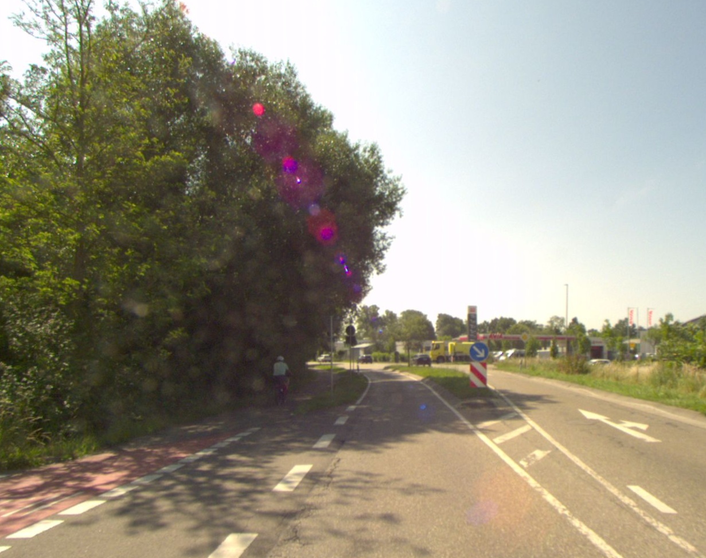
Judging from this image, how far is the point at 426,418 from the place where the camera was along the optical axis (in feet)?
44.3

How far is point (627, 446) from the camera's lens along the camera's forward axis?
854 centimetres

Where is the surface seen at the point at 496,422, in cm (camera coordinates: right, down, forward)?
(358, 349, 1218)

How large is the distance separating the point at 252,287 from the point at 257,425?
6.46 m

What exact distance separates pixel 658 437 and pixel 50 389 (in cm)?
1242

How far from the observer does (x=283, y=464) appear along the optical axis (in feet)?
26.8

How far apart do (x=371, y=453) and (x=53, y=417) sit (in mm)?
6428

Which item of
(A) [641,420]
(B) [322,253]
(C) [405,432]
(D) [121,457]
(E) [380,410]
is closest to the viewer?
(D) [121,457]

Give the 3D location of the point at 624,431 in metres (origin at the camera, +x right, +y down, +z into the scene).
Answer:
(5.76, 3.16, 10.19)

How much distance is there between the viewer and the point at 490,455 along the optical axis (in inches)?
326

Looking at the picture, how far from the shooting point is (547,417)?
41.8 ft

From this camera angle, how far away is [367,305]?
109 feet

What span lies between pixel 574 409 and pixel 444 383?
10.3 meters

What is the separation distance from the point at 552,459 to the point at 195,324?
15.3m

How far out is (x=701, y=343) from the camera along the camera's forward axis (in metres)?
21.2

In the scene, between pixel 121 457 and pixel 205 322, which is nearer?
pixel 121 457

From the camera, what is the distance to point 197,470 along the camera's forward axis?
8.07m

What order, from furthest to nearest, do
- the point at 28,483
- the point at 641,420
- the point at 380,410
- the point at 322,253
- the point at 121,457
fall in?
the point at 322,253, the point at 380,410, the point at 641,420, the point at 121,457, the point at 28,483

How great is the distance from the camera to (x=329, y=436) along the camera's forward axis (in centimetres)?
1090

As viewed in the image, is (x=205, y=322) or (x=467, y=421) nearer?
(x=467, y=421)

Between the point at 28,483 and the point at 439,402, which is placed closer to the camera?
the point at 28,483

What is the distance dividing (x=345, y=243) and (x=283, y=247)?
11.0 feet

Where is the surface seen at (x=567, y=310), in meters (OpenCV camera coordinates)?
(27.38, 3.88, 63.99)
